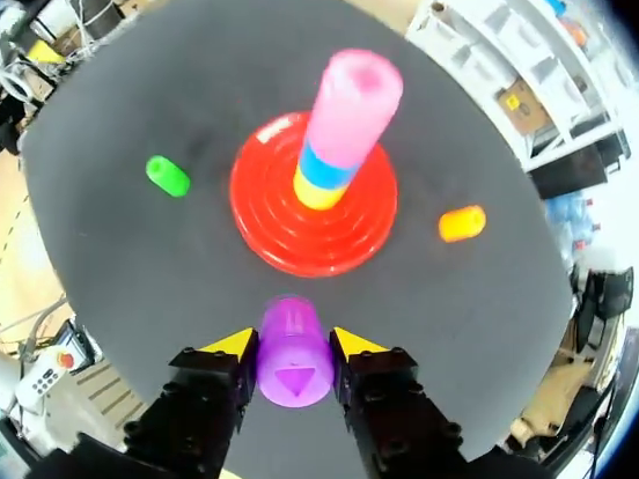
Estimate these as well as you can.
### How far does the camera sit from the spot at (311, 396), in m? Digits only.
0.079

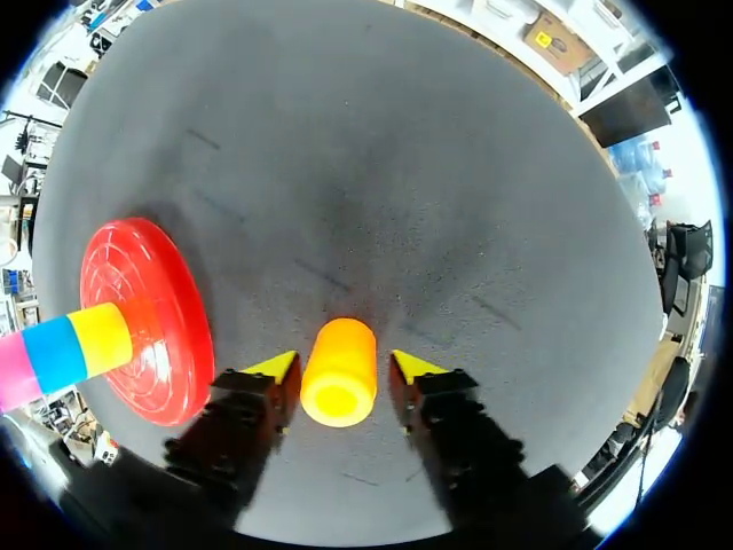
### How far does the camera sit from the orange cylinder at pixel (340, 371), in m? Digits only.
0.080

